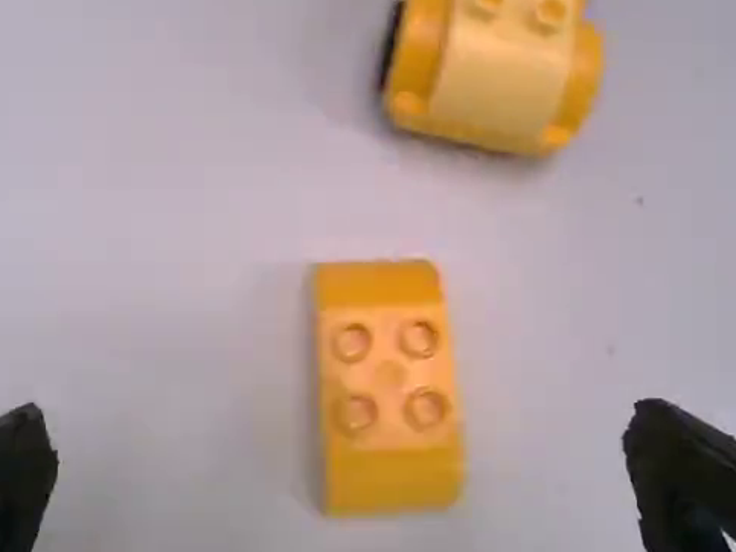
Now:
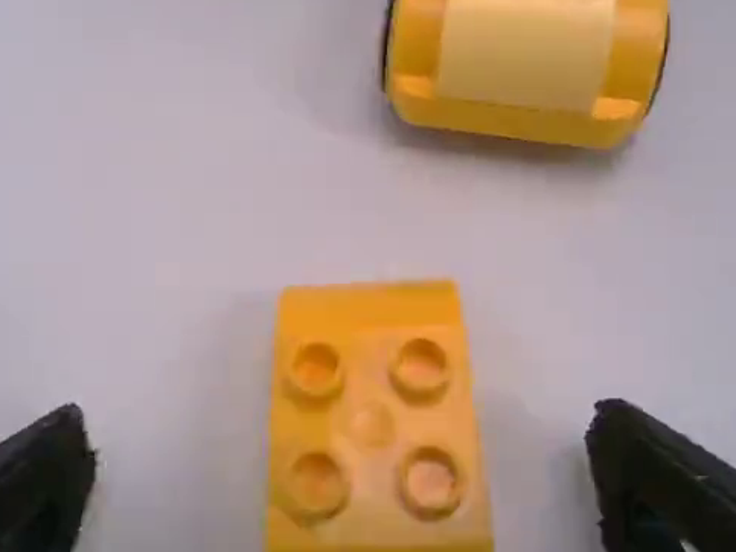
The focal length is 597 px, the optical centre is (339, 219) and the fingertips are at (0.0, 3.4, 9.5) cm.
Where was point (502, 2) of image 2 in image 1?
[489, 56]
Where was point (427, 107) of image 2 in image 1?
[419, 120]
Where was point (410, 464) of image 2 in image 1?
[413, 398]
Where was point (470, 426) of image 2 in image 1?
[450, 372]
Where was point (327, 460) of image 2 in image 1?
[359, 395]
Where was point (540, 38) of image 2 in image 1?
[513, 85]
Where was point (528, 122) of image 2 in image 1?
[491, 138]
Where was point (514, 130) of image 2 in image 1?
[479, 141]
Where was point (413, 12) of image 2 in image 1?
[416, 40]
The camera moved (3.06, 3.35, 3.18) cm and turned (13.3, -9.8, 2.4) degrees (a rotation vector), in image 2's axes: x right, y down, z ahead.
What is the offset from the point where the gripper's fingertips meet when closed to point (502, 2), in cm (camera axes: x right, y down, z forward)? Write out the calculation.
In image 1: (489, 56)
Lens distortion: small
Corrected for the turn = (489, 56) rotated by (-13.3, 9.8, -2.4) degrees = (592, 185)
Shift in y = 185 - 2 = 183 px
Pixels from centre = 185 - 219 = -34 px
Depth = (focal length * move down - pixels from centre * move ahead) / shift = (597 * 3.35 - (-34) * 3.18) / 183 = (1999.95 - (-108.12)) / 183 = 2108.07 / 183 = 11.5 cm
Right of the camera = (x - centre x) * depth / focal length = (502 - 339) * 11.5 / 597 = 3.1 cm
Down from the camera = (y - centre y) * depth / focal length = (2 - 219) * 11.5 / 597 = -4.2 cm
From the fingertips = (right, down, depth) - fingertips = (3.1, -4.2, 11.5) - (0.0, 3.4, 9.5) = (3.1, -7.6, 2.0) cm
Between the fingers? no
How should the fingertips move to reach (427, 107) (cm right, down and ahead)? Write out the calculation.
In image 1: (419, 120)
Lens distortion: small
Corrected for the turn = (419, 120) rotated by (-13.3, 9.8, -2.4) degrees = (524, 253)
Shift in y = 253 - 107 = 146 px
Pixels from centre = 253 - 219 = 34 px
Depth = (focal length * move down - pixels from centre * move ahead) / shift = (597 * 3.35 - 34 * 3.18) / 146 = (1999.95 - 108.12) / 146 = 1891.83 / 146 = 13.0 cm
Right of the camera = (x - centre x) * depth / focal length = (427 - 339) * 13.0 / 597 = 1.9 cm
Down from the camera = (y - centre y) * depth / focal length = (107 - 219) * 13.0 / 597 = -2.4 cm
From the fingertips = (right, down, depth) - fingertips = (1.9, -2.4, 13.0) - (0.0, 3.4, 9.5) = (1.9, -5.8, 3.5) cm
Between the fingers? no
